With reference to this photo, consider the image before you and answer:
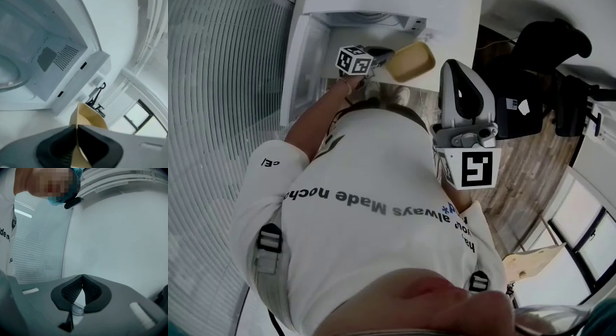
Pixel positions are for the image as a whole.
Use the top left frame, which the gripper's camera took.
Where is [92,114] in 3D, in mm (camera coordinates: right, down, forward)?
(24, 83, 180)

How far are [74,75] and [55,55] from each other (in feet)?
0.329

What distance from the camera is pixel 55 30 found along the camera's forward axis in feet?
0.714

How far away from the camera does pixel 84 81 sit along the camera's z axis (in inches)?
8.22

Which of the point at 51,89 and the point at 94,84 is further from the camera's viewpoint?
the point at 94,84

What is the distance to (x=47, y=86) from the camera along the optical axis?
0.654ft

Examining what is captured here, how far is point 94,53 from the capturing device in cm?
20.4

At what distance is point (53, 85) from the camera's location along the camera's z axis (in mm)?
192

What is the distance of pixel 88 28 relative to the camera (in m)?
0.132

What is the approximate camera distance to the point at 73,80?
21.6 centimetres

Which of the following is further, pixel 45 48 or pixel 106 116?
pixel 106 116

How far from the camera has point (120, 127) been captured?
2556mm

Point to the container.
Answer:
(91, 119)

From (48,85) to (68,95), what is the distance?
0.229ft

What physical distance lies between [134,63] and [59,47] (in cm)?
362.7

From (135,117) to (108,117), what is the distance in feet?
3.882

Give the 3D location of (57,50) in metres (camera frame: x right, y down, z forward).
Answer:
(-0.089, -0.118, 0.221)

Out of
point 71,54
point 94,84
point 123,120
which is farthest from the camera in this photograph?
point 123,120
